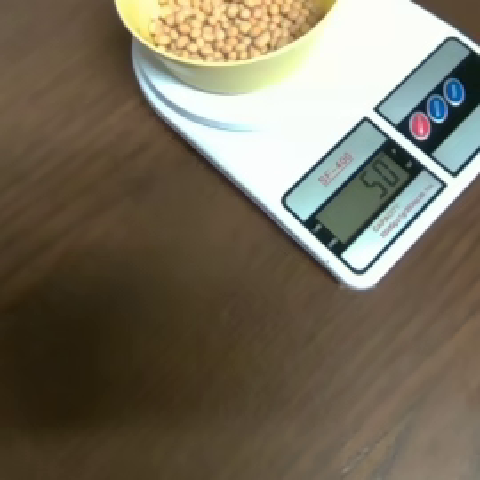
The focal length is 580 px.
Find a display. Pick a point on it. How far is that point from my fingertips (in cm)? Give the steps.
Where the fingertips would meet: pixel (221, 383), depth ≈ 9.5 cm
Display: pixel (379, 180), depth ≈ 29.6 cm
Ahead = object depth − fingertip depth = 29.6 − 9.5 = 20.1 cm
Right of the fingertips ≈ 7.9 cm
Down from the fingertips ≈ -3.3 cm
Distance = √(ahead² + right² + down²) = √(20.1² + 7.9² + (-3.3)²) = 21.8 cm
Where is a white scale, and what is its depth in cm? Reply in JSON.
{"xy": [352, 148], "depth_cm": 30.3}
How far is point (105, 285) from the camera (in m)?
0.307
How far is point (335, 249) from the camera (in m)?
0.284
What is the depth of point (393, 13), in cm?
33.4
